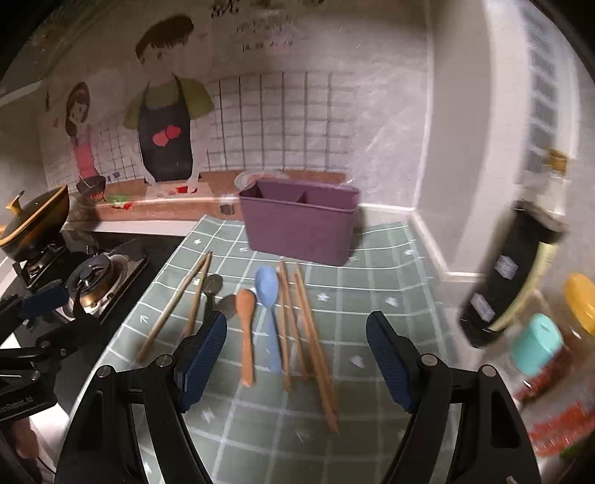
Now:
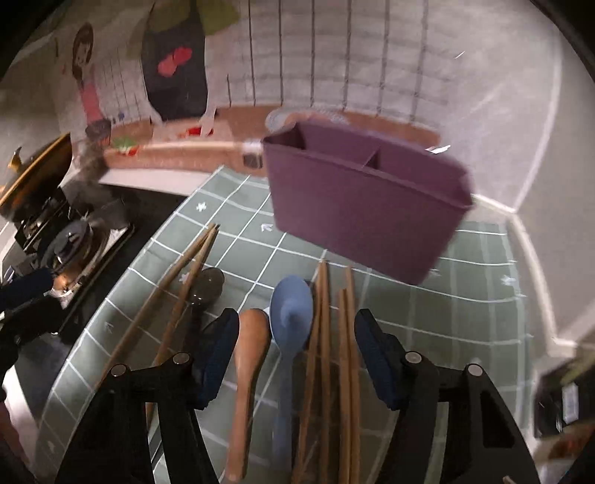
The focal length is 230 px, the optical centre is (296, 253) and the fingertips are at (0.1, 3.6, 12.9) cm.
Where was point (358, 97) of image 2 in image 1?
[292, 160]
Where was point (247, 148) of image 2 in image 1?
[223, 201]
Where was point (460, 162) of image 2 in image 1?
[354, 188]
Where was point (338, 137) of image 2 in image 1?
[280, 187]
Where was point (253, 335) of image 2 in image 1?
[246, 302]
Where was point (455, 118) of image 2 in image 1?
[355, 160]
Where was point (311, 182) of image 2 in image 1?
[268, 216]
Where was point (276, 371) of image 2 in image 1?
[263, 317]
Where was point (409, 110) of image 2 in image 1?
[324, 162]
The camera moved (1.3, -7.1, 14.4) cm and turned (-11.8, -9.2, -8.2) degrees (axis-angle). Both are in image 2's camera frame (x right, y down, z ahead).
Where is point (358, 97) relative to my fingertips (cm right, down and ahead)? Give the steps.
Match in image 1: (292, 160)
Lens distortion: too large to triangulate
Estimated depth ~ 21.2 cm
Right of the camera ~ 7.1 cm
Down from the camera ~ -17.8 cm
Offset = (right, down, depth) - fingertips = (7.1, -17.8, 21.2) - (0.1, 3.6, 12.9) = (7.0, -21.4, 8.3) cm
Would closing now pinch that exact spot? no
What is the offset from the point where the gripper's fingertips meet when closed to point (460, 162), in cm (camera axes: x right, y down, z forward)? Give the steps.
Match in image 1: (354, 188)
Lens distortion: too large to triangulate
Estimated depth ~ 21.2 cm
Right of the camera ~ 20.0 cm
Down from the camera ~ -11.0 cm
Offset = (right, down, depth) - fingertips = (20.0, -11.0, 21.2) - (0.1, 3.6, 12.9) = (19.9, -14.6, 8.3) cm
Would closing now pinch that exact spot? no
